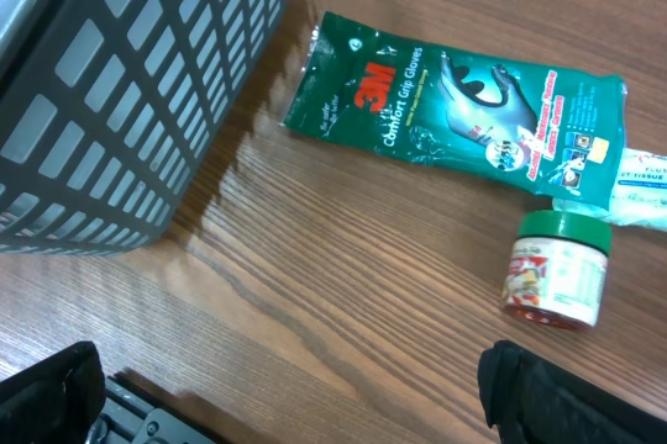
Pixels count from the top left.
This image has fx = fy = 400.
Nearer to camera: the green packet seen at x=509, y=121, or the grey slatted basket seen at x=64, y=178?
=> The grey slatted basket sits closer.
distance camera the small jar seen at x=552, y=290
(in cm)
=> Roughly 30.8 centimeters from the viewpoint.
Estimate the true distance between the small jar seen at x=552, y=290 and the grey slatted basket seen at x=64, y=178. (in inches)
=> I'd say 13.3 inches.
